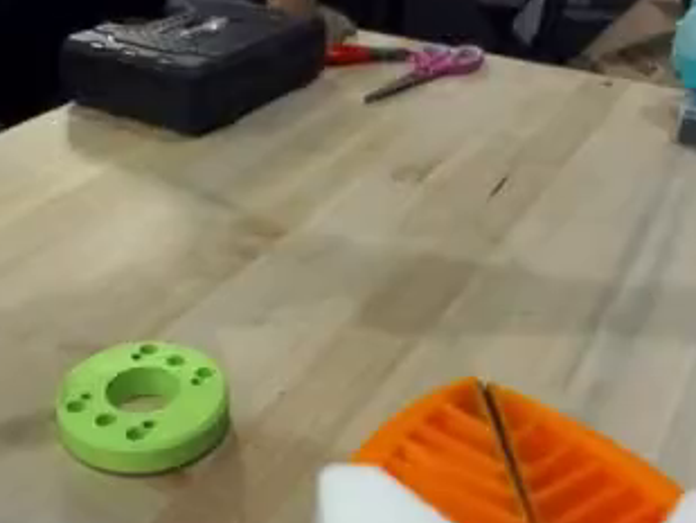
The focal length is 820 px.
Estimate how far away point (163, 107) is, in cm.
73.5
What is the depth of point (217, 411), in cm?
41.3
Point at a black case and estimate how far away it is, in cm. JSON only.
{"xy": [181, 73], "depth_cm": 70.8}
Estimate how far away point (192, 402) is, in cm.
41.4
